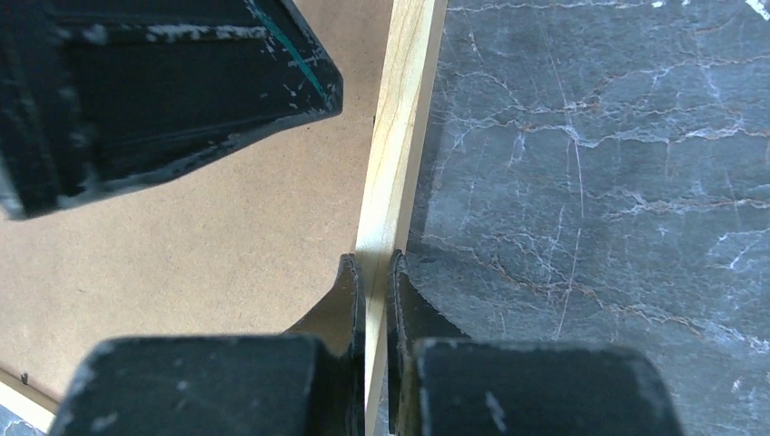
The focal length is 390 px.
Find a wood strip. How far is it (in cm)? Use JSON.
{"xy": [399, 68], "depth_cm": 14.1}
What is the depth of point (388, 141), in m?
0.142
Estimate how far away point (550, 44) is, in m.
0.133
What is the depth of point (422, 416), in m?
0.031
